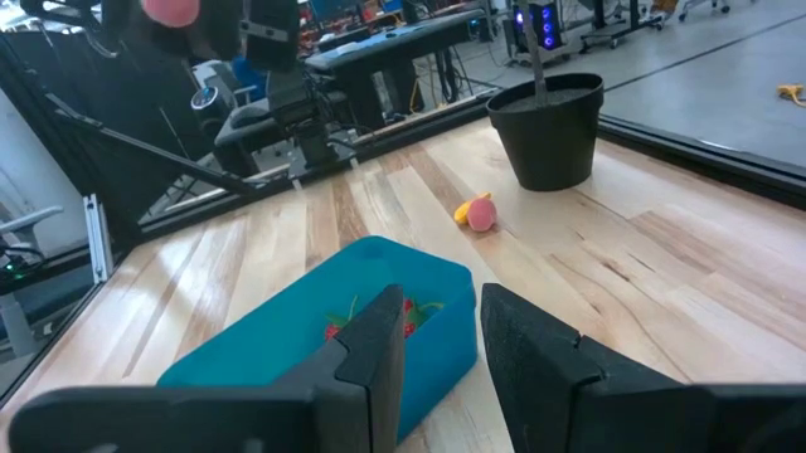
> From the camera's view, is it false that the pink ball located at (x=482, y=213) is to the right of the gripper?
No
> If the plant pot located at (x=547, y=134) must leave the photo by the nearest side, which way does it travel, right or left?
Right
